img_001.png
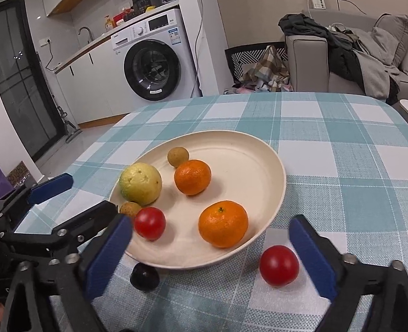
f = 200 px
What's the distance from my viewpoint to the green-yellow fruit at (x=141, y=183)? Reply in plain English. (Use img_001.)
The estimated depth of the green-yellow fruit at (x=141, y=183) from the camera is 19.6 centimeters.
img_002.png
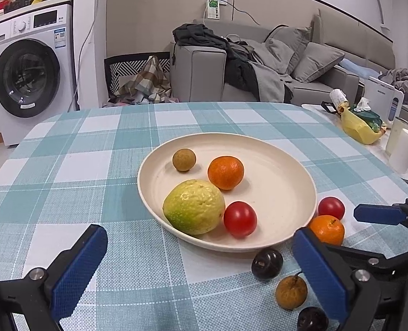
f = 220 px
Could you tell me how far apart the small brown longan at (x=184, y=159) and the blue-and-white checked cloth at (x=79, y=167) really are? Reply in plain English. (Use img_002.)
The distance from the small brown longan at (x=184, y=159) to the blue-and-white checked cloth at (x=79, y=167) is 14.9 centimeters.
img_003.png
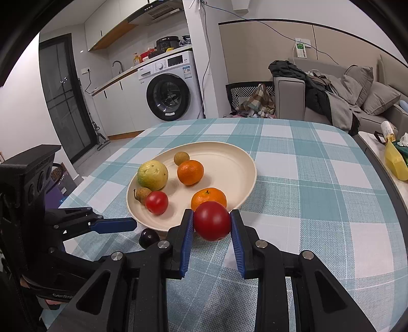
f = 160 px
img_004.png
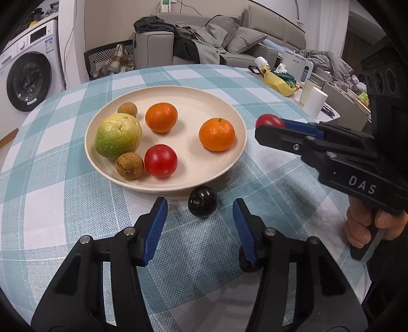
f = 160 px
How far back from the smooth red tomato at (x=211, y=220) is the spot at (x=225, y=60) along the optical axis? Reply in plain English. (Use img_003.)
The distance from the camera to the spot at (x=225, y=60) exceeds that to the smooth red tomato at (x=211, y=220) by 123.5 centimeters.
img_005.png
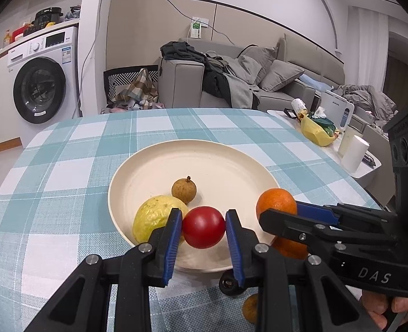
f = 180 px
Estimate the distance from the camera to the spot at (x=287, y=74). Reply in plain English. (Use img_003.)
The spot at (x=287, y=74) lies at roughly 78.6 centimeters from the camera.
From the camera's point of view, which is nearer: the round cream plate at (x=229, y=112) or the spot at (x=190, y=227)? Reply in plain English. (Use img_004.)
When the round cream plate at (x=229, y=112) and the spot at (x=190, y=227) are compared by distance to the camera, the closer is the spot at (x=190, y=227).
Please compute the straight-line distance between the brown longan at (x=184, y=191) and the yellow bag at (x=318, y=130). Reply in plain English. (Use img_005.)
The brown longan at (x=184, y=191) and the yellow bag at (x=318, y=130) sit about 64.2 centimeters from each other.
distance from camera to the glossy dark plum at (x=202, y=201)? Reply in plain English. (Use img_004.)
Seen from the camera, the glossy dark plum at (x=202, y=201) lies at a depth of 11.9 centimeters.
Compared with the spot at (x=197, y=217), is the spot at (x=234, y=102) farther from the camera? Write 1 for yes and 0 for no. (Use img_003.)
1
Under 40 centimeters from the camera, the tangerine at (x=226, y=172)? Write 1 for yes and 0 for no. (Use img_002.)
1
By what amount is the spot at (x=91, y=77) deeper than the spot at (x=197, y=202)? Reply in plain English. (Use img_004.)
The difference in camera distance, the spot at (x=91, y=77) minus the spot at (x=197, y=202), is 103.4 centimeters.
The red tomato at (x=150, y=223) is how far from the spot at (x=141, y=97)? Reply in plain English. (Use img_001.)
The estimated distance from the red tomato at (x=150, y=223) to the spot at (x=141, y=97) is 140.8 centimeters.
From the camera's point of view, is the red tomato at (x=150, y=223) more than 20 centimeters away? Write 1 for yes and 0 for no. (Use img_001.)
0
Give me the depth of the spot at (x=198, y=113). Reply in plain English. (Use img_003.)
The spot at (x=198, y=113) sits 130.0 centimeters from the camera.
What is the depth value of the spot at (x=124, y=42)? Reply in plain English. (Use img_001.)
Along the camera's viewing axis, the spot at (x=124, y=42) is 115.2 centimeters out.
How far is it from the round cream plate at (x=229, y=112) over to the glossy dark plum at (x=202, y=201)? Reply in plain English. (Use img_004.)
Measured in 3D, the distance from the round cream plate at (x=229, y=112) to the glossy dark plum at (x=202, y=201) is 14.1 centimeters.
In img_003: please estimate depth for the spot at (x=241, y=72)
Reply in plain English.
The estimated depth of the spot at (x=241, y=72) from the camera is 139.1 centimeters.
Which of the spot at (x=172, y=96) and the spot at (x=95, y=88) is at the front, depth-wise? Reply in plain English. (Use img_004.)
Between the spot at (x=172, y=96) and the spot at (x=95, y=88), the one that comes first in depth is the spot at (x=172, y=96).
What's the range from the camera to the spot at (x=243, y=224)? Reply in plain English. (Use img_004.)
The distance between the lens and the spot at (x=243, y=224) is 9.1 centimeters.
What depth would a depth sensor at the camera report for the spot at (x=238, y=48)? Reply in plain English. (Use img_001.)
The spot at (x=238, y=48) is at a depth of 141.5 centimeters.
